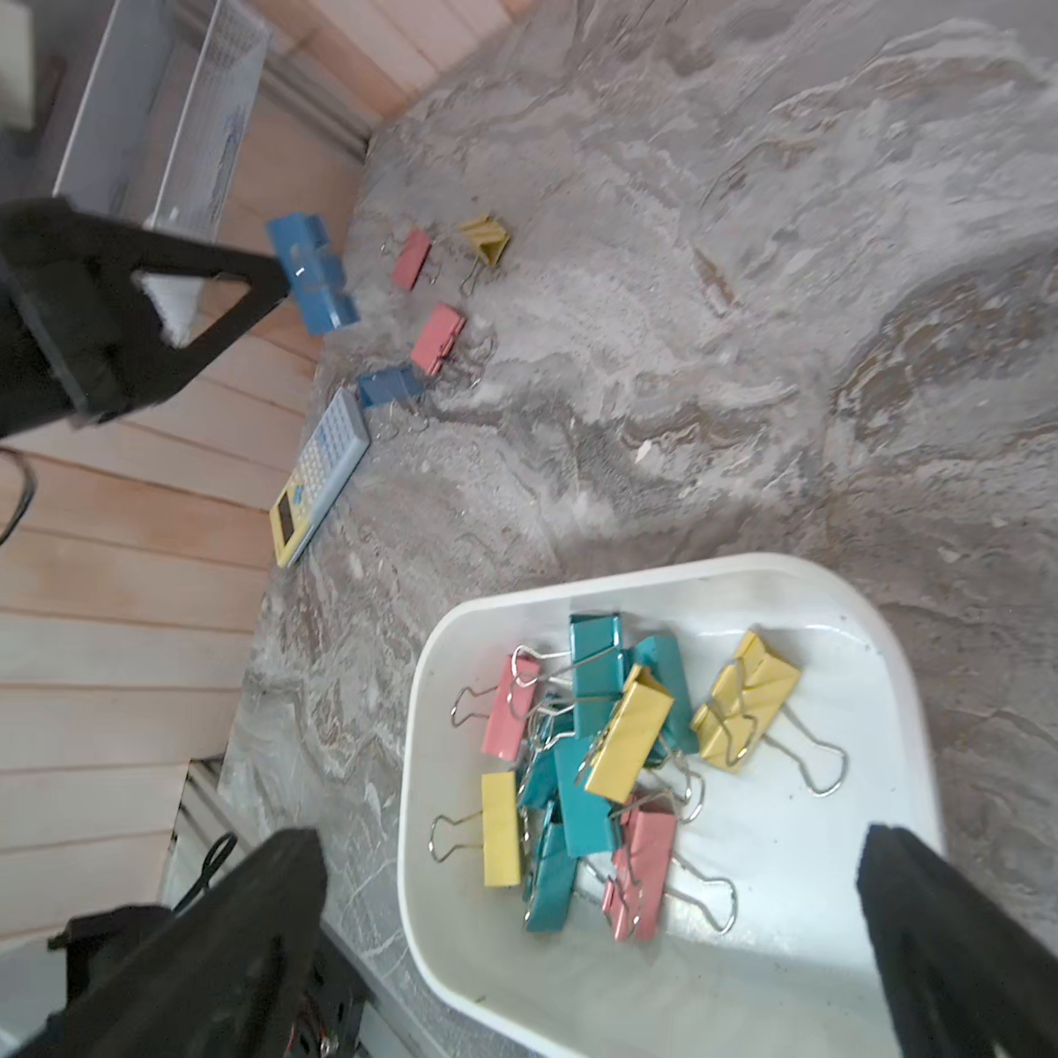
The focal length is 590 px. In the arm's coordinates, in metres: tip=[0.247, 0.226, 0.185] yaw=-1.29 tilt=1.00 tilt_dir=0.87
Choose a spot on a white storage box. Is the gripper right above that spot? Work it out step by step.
White storage box: pixel (791, 935)
Spot straight below the gripper: (906, 786)
Gap right in the picture ≈ -0.050 m
Gap up in the picture ≈ -0.054 m
Picture right, in the arm's axes = (cos(yaw), sin(yaw)) = (cos(-1.29), sin(-1.29)) = (0.277, -0.961)
Picture up, in the arm's axes = (-sin(yaw), cos(yaw)) = (0.961, 0.277)
Move = gap right × picture right + gap up × picture up = -0.050 × (0.277, -0.961) + (-0.054) × (0.961, 0.277) = (-0.066, 0.033) m
Goal = tip + move = (0.247, 0.226) + (-0.066, 0.033) = (0.181, 0.259) m
Distance to move = √((-0.066)² + 0.033²) = 0.074 m
Lined up (within 0.02 m)? 0.074 ≥ 0.02, so no
